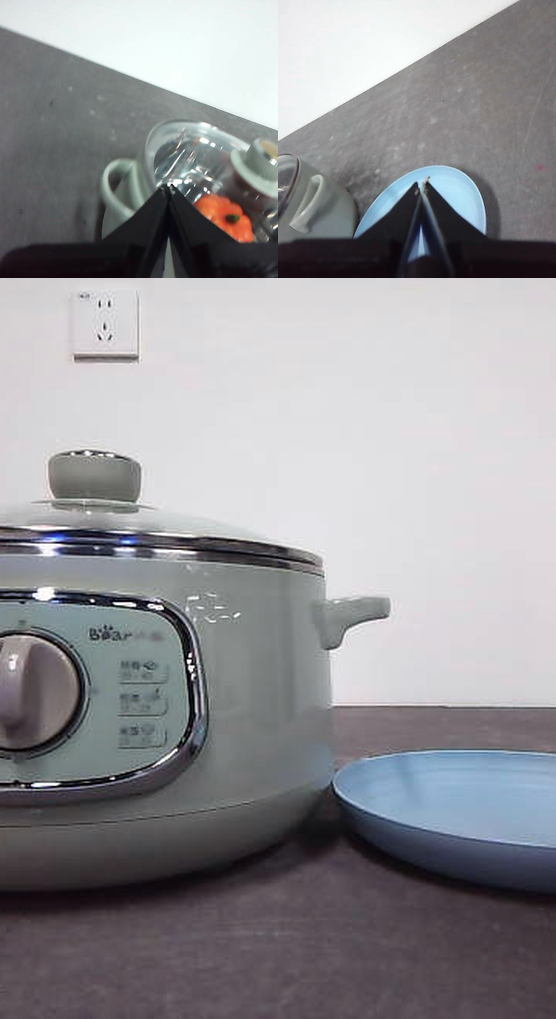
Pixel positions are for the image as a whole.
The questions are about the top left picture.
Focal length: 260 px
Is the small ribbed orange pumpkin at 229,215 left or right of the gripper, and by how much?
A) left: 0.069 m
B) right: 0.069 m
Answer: B
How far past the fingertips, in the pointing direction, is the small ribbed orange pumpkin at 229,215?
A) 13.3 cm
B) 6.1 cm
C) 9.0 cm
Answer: A
